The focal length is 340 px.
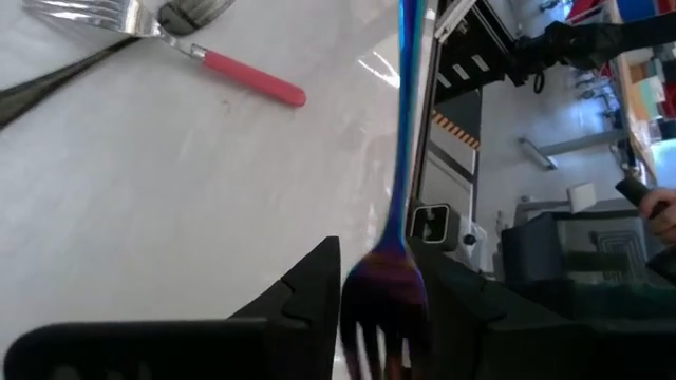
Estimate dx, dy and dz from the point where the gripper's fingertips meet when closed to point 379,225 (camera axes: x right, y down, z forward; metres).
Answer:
(0.034, 0.016, 0.279)

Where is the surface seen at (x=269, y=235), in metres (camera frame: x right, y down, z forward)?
(-0.062, 0.036, 0.297)

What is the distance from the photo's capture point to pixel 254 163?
0.964 feet

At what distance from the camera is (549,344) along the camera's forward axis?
1.68 inches

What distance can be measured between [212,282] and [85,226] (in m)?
0.092

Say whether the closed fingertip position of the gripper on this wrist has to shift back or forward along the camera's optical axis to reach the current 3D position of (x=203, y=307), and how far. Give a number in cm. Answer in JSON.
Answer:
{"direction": "forward", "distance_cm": 14.3}

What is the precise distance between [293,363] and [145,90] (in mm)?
254

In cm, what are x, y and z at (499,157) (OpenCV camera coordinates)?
(141.5, -32.4, 305.2)

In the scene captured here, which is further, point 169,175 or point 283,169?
point 283,169

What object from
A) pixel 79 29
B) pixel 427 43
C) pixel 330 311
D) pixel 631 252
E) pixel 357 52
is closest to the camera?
pixel 330 311

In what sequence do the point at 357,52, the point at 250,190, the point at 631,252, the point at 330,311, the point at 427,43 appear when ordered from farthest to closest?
the point at 631,252 → the point at 427,43 → the point at 357,52 → the point at 250,190 → the point at 330,311

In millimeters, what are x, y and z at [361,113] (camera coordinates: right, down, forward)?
(24, -92, 392)

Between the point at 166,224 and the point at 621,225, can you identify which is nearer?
the point at 166,224

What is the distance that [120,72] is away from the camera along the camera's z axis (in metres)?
0.231

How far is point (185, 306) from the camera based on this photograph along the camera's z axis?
0.243 m

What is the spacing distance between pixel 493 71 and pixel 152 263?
2.538ft

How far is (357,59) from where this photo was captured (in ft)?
1.324

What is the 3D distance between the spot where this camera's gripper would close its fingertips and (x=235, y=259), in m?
0.192

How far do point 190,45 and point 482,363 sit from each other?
28.0 centimetres

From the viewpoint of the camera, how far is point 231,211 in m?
0.276

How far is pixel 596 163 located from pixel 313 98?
4.170 meters

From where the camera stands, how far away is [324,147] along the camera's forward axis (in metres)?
0.348

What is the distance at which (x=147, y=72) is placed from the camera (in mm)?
242

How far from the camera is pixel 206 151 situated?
0.267 m

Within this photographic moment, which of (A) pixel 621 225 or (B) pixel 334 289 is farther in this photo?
(A) pixel 621 225

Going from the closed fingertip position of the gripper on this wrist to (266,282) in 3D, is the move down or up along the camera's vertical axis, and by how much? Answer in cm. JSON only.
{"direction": "down", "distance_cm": 5.6}

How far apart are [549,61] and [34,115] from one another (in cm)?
82.0
